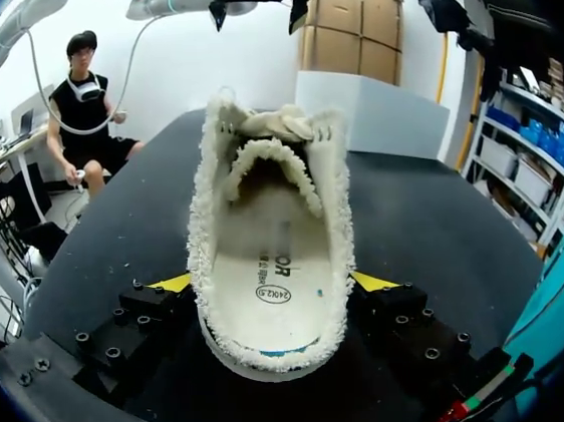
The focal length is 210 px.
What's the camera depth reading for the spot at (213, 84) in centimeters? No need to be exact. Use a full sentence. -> Relative to the camera, the spot at (213, 84) sits at a depth of 124 centimeters.
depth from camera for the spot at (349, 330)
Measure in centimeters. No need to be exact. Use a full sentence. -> The camera's distance to the spot at (349, 330) comes out to 11 centimeters.
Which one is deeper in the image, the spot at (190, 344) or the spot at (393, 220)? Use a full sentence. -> Depth comparison of the spot at (393, 220) and the spot at (190, 344): the farther is the spot at (393, 220).
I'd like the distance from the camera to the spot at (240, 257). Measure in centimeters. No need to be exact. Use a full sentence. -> From the lens, the spot at (240, 257) is about 11 centimeters away.
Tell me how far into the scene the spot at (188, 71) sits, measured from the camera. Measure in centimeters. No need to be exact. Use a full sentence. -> From the lens, the spot at (188, 71) is about 114 centimeters away.
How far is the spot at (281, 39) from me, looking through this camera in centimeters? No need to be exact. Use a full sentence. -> The photo places the spot at (281, 39) at a depth of 109 centimeters.
